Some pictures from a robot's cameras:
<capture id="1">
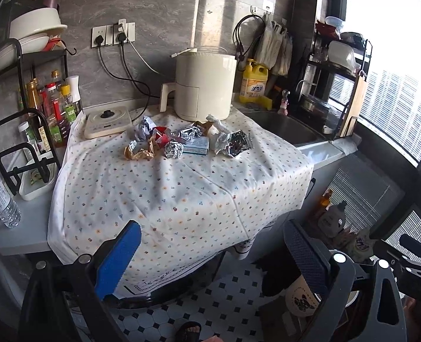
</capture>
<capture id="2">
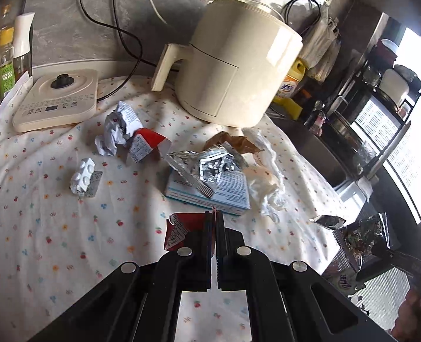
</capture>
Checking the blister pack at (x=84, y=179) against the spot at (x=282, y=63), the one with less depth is the blister pack at (x=84, y=179).
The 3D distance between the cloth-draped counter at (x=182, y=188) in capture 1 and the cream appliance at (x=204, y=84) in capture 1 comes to 371mm.
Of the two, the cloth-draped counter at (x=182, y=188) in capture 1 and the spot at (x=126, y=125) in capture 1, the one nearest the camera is the cloth-draped counter at (x=182, y=188) in capture 1.
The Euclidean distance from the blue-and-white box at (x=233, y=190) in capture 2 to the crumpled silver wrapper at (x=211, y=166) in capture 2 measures 45mm.
